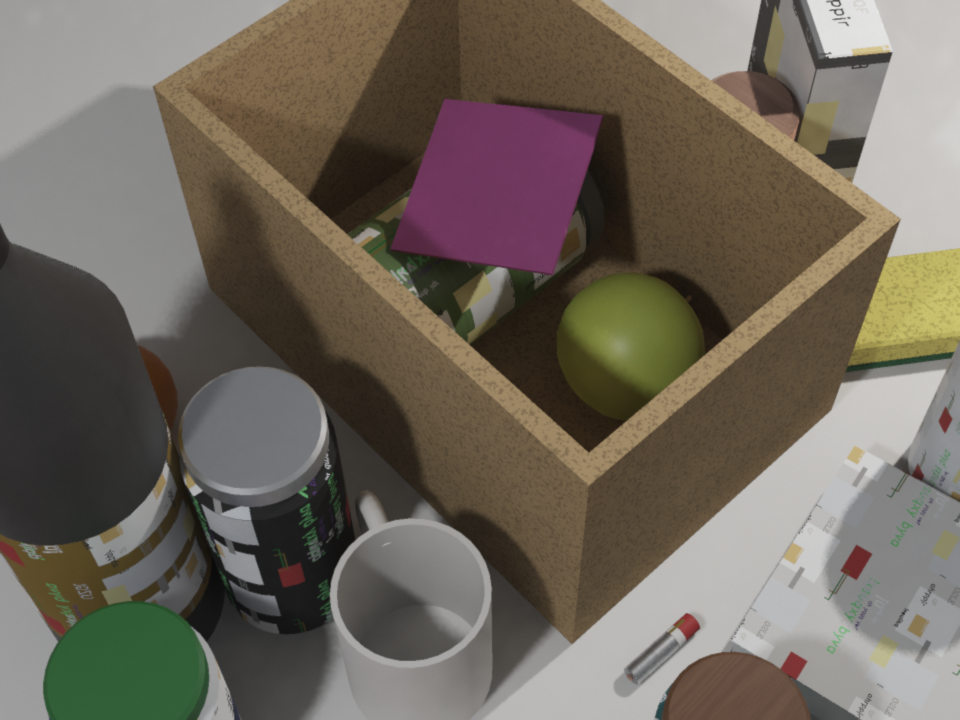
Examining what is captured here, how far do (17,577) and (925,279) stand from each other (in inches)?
19.94

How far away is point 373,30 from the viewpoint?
0.807 m

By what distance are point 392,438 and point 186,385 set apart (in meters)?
0.137

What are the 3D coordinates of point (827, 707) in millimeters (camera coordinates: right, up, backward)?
(165, -165, -713)

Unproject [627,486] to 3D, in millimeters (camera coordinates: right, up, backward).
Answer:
(64, -55, -646)

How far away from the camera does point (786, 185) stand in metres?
0.713

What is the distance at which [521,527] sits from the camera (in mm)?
703

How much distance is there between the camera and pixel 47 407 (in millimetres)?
544

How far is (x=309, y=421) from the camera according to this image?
646mm

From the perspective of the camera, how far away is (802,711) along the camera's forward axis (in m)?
0.615

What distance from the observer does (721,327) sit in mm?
839

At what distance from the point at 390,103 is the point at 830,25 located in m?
0.254

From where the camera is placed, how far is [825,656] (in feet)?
2.342

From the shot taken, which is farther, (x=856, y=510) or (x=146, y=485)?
(x=856, y=510)

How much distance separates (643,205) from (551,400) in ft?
0.389

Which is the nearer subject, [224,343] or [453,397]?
[453,397]

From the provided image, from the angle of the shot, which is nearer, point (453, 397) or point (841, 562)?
point (453, 397)
